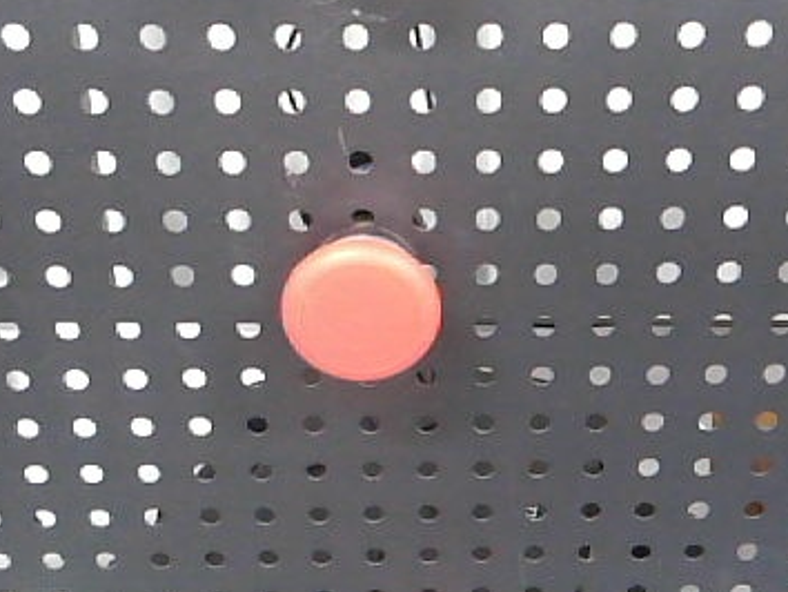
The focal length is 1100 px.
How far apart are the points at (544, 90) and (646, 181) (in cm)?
3.6
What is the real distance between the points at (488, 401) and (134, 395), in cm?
9.7
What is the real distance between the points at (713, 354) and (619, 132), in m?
0.07
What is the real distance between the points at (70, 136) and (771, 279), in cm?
18.1
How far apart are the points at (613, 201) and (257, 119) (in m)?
0.09
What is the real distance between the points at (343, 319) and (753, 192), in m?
0.11
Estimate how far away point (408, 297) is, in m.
0.26
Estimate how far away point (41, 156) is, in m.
0.27
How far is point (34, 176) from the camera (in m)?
0.27
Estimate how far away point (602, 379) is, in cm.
30.0
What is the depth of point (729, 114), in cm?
26.6
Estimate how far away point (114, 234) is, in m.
0.28
